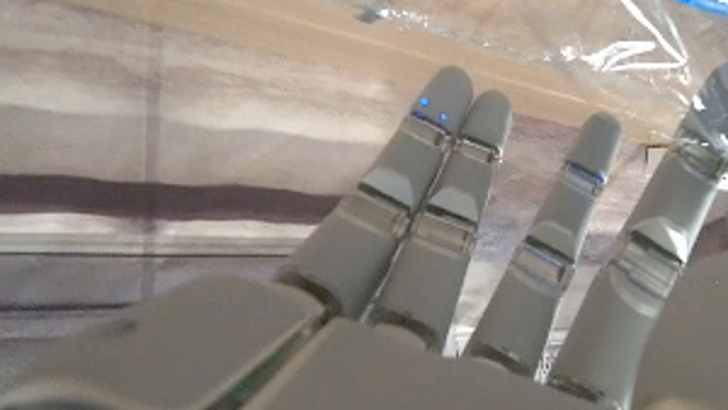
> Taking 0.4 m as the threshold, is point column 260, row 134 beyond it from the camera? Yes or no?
Yes.
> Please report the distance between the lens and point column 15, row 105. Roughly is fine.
0.62 m.
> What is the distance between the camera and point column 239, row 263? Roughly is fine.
0.65 m.
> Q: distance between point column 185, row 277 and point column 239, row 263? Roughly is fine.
0.05 m.
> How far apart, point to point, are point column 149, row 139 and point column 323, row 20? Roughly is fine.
0.26 m.
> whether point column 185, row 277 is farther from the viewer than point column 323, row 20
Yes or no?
Yes.
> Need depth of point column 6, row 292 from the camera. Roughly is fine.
0.62 m.
